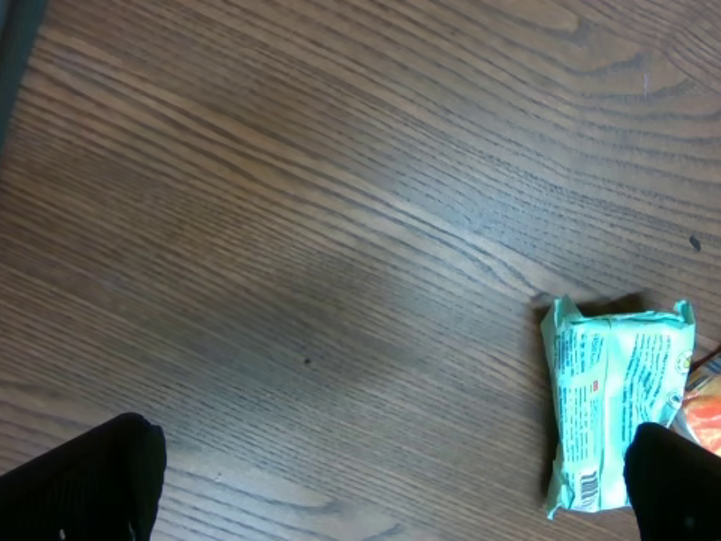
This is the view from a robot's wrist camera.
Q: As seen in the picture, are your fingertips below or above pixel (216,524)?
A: above
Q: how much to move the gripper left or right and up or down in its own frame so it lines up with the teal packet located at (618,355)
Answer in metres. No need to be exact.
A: right by 0.11 m, then down by 0.07 m
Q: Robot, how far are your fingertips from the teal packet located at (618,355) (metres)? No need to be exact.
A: 0.18 m
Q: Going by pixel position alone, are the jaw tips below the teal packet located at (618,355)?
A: yes
